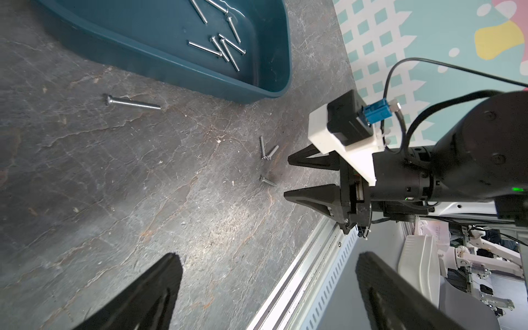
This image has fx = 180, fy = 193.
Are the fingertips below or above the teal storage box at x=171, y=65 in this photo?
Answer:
The fingertips appear below the teal storage box at x=171, y=65 in the photo.
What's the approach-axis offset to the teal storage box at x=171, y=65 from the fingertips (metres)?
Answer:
The axial distance from the jaws to the teal storage box at x=171, y=65 is 0.104m.
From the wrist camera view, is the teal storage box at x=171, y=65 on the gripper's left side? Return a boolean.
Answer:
true
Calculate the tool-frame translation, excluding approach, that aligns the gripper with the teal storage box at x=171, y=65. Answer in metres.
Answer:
The alignment correction needed for the teal storage box at x=171, y=65 in the gripper frame is 0.077m left and 0.084m up.
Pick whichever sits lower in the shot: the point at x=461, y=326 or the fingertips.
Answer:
In the shot, the point at x=461, y=326 appears lower than the fingertips.
